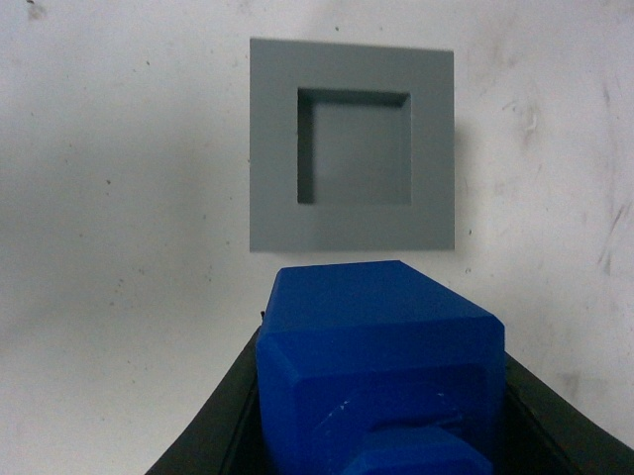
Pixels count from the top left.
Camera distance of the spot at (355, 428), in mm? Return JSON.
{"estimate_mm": 64}

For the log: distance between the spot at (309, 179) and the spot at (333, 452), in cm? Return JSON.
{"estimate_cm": 13}

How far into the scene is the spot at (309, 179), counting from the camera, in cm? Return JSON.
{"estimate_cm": 18}

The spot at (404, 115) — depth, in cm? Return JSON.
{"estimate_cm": 18}

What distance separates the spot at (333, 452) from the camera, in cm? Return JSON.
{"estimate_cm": 6}

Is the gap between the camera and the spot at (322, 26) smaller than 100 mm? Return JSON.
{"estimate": false}

